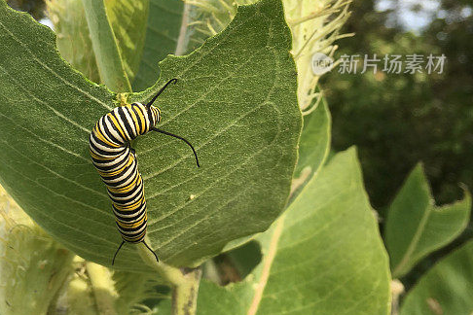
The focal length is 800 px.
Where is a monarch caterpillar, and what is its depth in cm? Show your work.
Position in the image: (127, 163)
Endpoints: (113, 264), (128, 105)
Size in pixels = √((128 - 113)² + (264 - 105)²) = 160 px
Physical size ≈ 3.7 cm
Distance = focal length · physical size / size in pixels = 800 · 3.7 / 160 = 18.5 cm
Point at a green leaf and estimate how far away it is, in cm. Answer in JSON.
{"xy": [194, 108], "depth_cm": 19.0}
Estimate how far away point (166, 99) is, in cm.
18.9
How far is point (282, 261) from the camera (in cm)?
31.2
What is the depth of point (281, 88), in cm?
18.7
